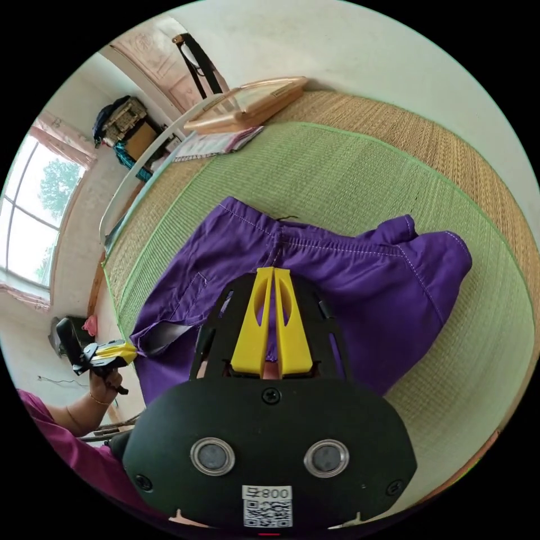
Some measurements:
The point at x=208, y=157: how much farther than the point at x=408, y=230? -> 0.210 metres
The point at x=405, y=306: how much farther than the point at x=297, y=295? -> 0.037 metres
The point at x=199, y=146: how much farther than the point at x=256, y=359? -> 0.304 metres
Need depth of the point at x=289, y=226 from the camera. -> 0.202 metres
